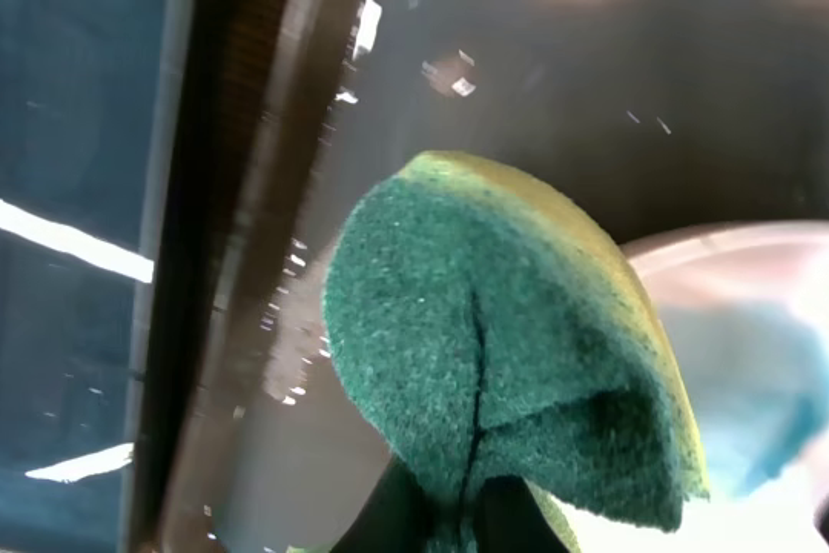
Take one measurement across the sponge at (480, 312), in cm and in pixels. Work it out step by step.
Actual span ≈ 6.0 cm
Edge pixels: (407, 166), (577, 505)
Span in pixels = √((577 − 407)² + (505 − 166)²) = 379 px
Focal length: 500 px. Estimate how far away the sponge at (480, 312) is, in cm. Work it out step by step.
Depth = focal length × actual span ÷ span in pixels = 500 × 6.0 ÷ 379 = 7.9 cm
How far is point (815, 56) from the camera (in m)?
0.121
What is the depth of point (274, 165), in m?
0.131
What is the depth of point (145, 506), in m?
0.186
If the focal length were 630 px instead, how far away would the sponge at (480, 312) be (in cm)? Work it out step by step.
Depth = focal length × actual span ÷ span in pixels = 630 × 6.0 ÷ 379 = 10.0 cm
